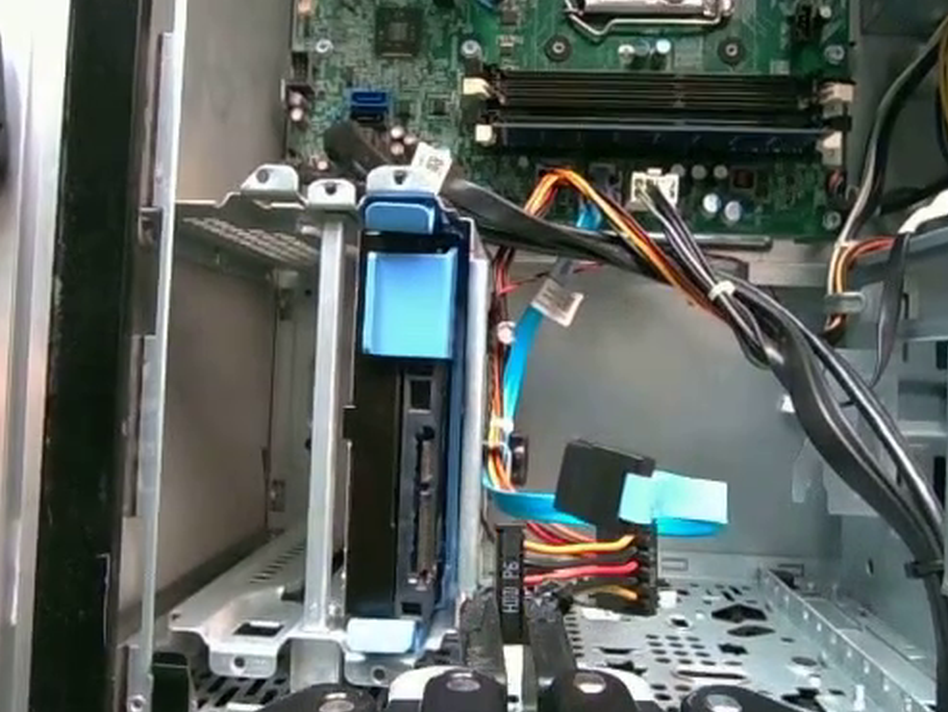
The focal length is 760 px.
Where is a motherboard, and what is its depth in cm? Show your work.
Position in the image: (629, 24)
Edges: (293, 50), (850, 50)
Apparent size = 850 - 293 = 557 px
Actual size: about 24.6 cm
Distance = focal length * actual size / apparent size = 760 * 24.6 / 557 = 33.6 cm
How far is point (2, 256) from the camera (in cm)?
36.7
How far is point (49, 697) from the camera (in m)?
0.179
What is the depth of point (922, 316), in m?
0.259
